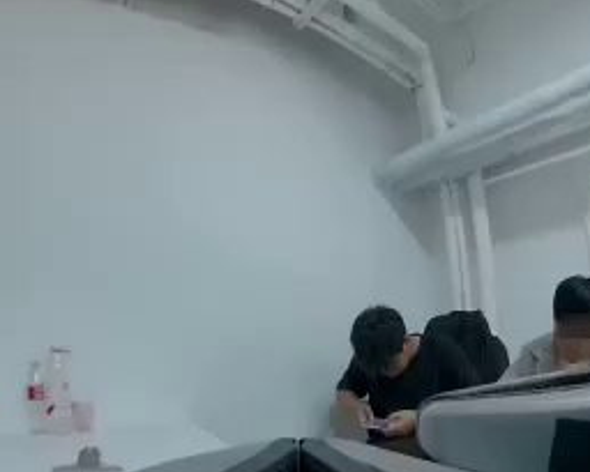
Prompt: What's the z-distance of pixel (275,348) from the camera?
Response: Approximately 60.4 inches.

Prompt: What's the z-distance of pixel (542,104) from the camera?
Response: Approximately 54.5 inches.

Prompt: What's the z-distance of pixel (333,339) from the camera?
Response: Approximately 68.2 inches.

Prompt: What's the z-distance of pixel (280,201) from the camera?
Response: Approximately 68.9 inches.

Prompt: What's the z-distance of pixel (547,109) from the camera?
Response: Approximately 54.8 inches.

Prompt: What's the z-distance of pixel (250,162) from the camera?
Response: Approximately 67.1 inches.

